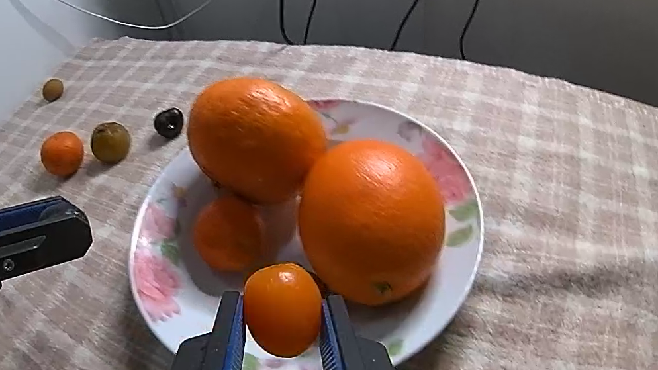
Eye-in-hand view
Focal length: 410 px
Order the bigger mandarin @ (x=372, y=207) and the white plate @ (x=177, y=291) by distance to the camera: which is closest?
The bigger mandarin

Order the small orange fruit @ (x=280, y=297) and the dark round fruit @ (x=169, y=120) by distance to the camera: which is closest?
The small orange fruit

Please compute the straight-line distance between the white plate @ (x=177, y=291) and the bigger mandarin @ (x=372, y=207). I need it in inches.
4.1 in

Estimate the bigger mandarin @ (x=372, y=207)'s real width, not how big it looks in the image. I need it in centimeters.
6.1 cm

